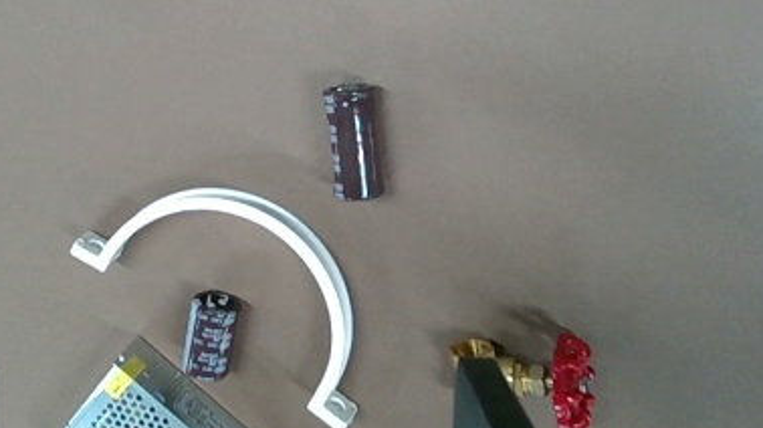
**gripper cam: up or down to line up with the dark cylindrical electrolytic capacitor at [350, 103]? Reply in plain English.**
In the camera picture, the vertical way to aim at the dark cylindrical electrolytic capacitor at [350, 103] is up.

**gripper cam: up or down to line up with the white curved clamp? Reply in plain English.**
In the camera picture, the vertical way to aim at the white curved clamp is down.

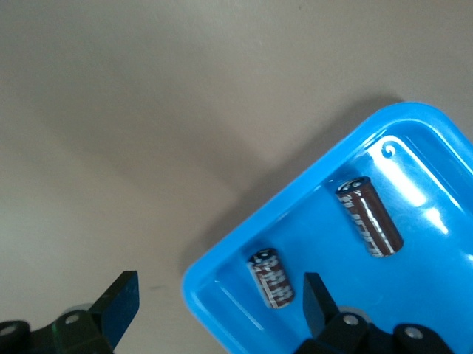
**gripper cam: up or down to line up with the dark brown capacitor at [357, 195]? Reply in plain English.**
In the camera picture, the vertical way to aim at the dark brown capacitor at [357, 195] is up.

